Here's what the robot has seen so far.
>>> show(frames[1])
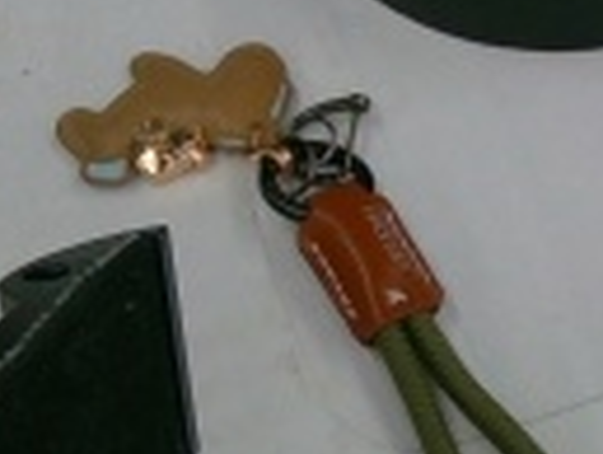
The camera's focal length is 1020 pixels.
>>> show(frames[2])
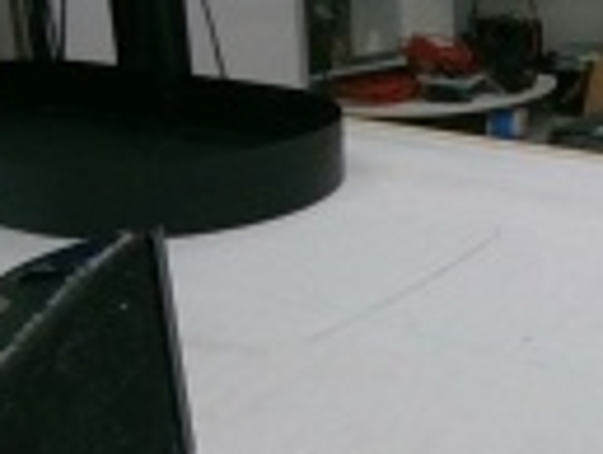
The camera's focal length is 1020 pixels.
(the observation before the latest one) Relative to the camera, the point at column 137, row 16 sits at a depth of 0.29 metres.
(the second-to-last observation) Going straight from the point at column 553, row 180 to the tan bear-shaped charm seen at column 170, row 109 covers 0.10 metres.
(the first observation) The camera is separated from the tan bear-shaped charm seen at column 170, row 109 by 0.27 metres.
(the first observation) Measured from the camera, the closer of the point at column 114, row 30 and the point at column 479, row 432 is the point at column 479, row 432.
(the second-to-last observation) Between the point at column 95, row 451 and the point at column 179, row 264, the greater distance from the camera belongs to the point at column 179, row 264.
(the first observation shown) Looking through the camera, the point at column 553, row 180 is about 0.25 metres away.
